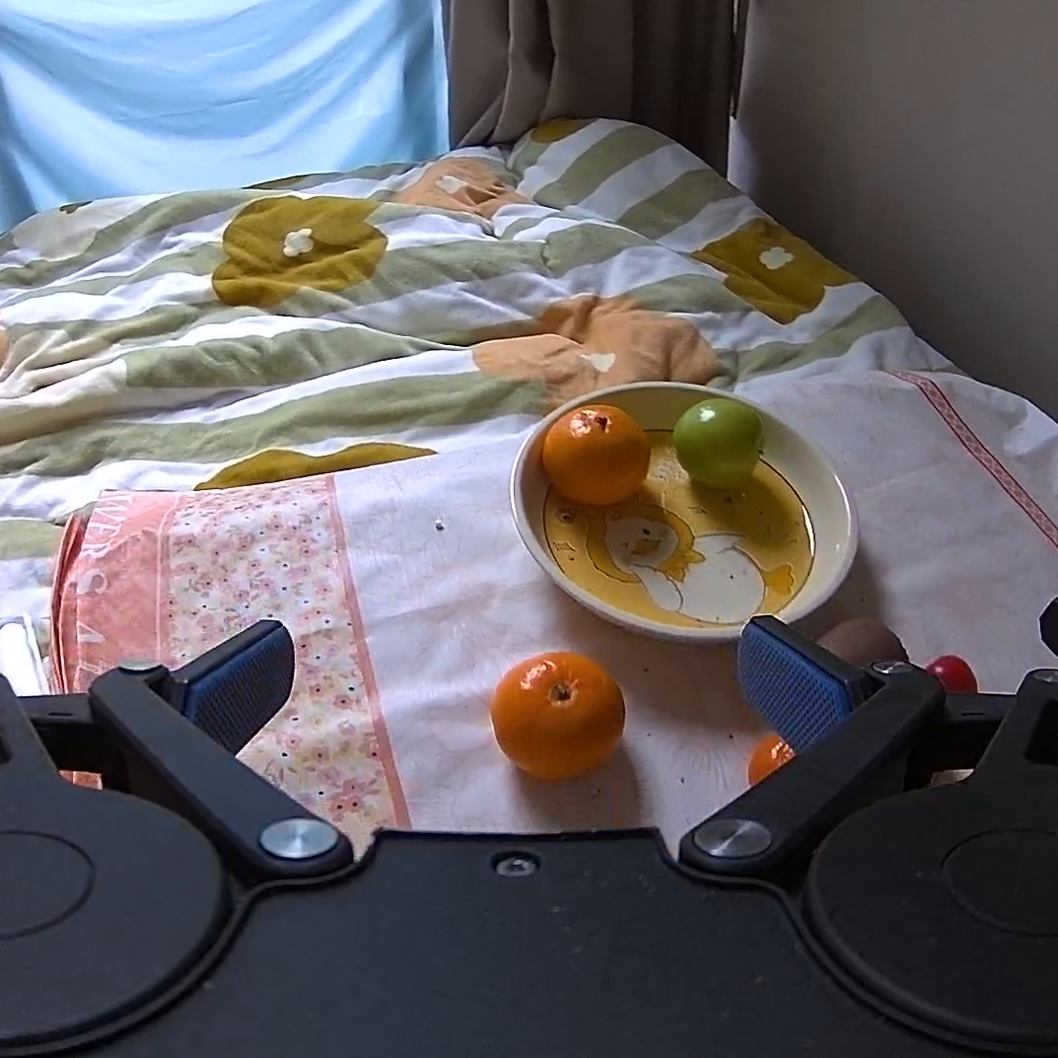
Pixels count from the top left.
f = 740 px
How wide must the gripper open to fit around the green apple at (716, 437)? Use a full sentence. The real-world width of the green apple at (716, 437) is close to 0.053 metres.
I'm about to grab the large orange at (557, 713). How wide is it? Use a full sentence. The large orange at (557, 713) is roughly 0.058 metres across.
